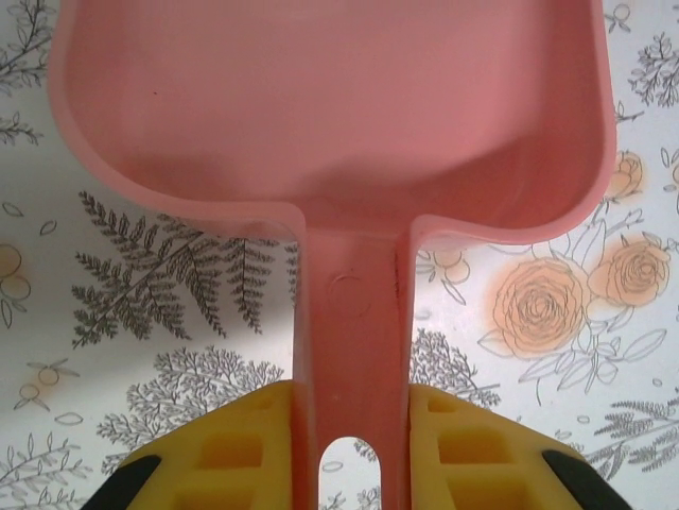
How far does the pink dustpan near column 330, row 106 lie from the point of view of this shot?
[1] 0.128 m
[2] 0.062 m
1
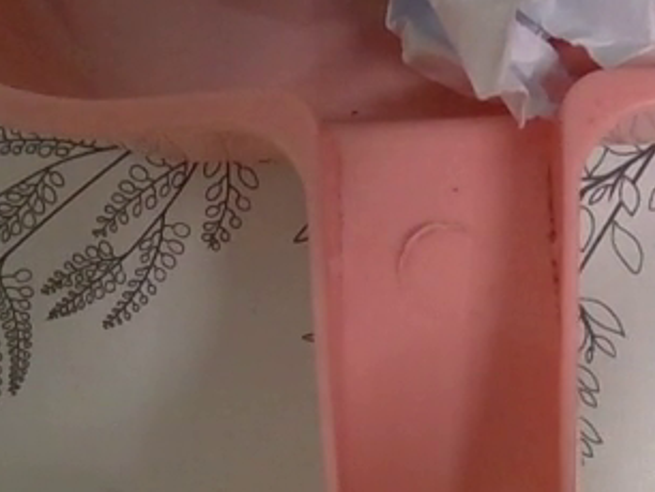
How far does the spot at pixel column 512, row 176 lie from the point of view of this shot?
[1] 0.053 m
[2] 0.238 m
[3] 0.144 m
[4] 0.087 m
4
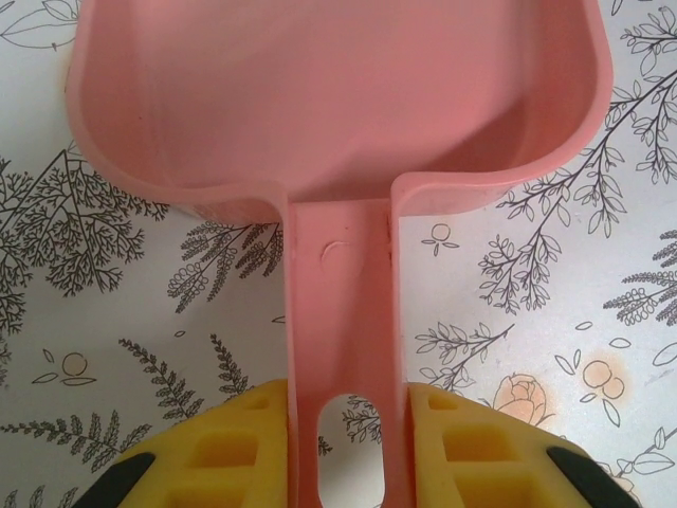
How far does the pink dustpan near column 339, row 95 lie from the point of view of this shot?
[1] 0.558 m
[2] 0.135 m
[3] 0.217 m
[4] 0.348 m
2
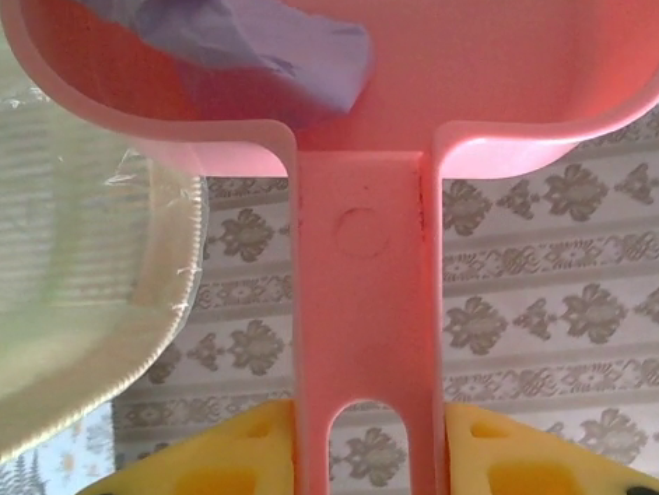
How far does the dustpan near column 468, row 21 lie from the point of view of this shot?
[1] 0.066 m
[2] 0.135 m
2
